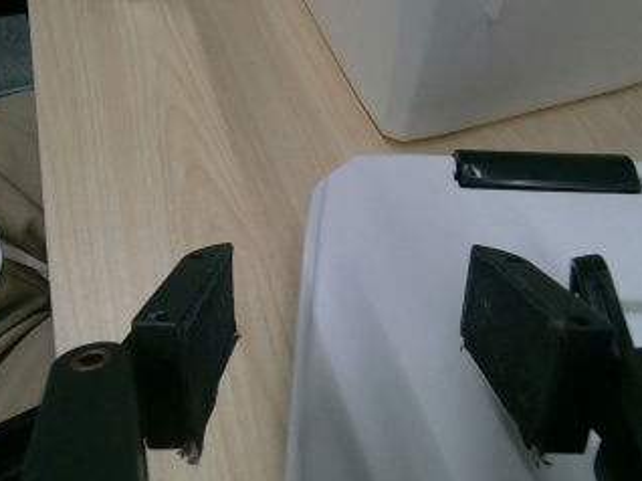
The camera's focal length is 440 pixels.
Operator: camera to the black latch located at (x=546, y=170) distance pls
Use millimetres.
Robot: 166mm.
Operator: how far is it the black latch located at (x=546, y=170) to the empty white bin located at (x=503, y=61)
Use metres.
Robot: 0.049m.
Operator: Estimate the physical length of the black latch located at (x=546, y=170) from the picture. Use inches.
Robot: 2.7in.
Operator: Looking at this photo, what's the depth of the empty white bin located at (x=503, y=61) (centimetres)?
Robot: 17.8cm.
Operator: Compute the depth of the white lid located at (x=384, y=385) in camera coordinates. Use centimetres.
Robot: 13.1cm.
